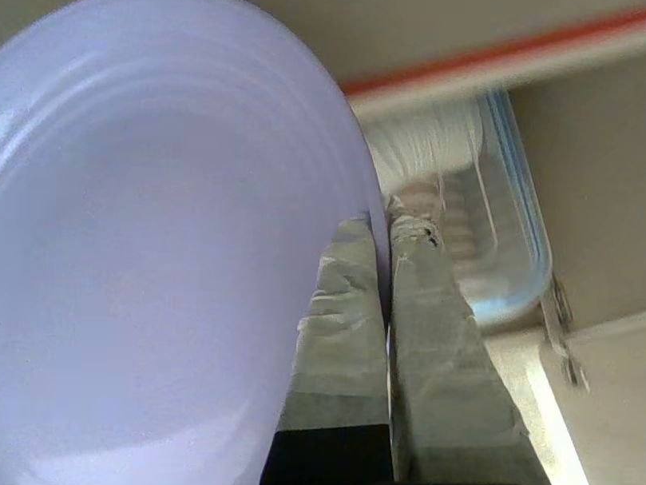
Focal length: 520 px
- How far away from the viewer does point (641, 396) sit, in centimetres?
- About 34 centimetres
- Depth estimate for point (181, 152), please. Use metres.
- About 0.18 metres
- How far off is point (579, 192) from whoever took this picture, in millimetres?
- About 348 millimetres
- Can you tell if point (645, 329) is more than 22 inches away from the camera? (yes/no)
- No
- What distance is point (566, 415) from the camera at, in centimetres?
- About 54 centimetres
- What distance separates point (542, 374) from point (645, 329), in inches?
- About 14 inches
